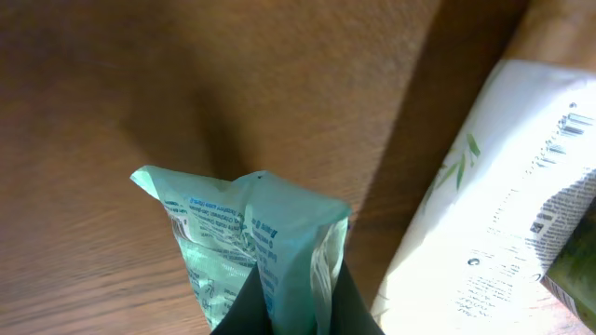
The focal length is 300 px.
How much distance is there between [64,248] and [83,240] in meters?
0.015

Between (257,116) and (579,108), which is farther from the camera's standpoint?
(257,116)

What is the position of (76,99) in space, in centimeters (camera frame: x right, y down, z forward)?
(-11.7, -3.6, 16.1)

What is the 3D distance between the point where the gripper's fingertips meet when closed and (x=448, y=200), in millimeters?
84

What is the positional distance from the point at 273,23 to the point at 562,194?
0.146 metres

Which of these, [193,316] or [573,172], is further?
[193,316]

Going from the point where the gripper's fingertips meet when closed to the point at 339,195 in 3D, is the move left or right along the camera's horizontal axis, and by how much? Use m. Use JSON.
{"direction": "right", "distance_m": 0.025}

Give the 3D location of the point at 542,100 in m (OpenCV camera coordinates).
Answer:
(0.093, -0.025, 0.112)

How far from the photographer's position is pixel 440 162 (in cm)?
15.9

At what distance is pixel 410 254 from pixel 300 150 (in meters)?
0.077

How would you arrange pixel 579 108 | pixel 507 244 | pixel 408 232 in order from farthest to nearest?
pixel 408 232 > pixel 507 244 > pixel 579 108

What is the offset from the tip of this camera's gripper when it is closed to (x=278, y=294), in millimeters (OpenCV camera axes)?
(-3, -7, -28)

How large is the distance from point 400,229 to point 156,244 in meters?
0.146

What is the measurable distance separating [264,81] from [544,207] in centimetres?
13.7

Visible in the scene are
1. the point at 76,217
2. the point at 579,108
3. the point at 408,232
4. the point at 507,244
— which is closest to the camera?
the point at 579,108

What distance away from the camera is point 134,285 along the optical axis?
196mm

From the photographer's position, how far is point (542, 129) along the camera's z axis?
0.374ft

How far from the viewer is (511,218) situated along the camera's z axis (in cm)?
13.1

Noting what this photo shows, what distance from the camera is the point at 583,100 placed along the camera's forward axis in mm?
108

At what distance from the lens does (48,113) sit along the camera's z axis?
0.164 m

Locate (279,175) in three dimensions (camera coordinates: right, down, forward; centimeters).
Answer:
(-0.8, 0.5, 16.6)

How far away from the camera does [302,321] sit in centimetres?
6.0

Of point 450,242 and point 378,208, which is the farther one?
point 378,208

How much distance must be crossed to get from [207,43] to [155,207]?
0.322 ft

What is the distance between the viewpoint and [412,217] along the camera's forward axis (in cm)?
17.0

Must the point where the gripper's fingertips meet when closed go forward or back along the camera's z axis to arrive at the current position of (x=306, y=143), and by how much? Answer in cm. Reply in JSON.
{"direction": "forward", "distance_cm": 6.6}

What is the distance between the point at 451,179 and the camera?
138mm
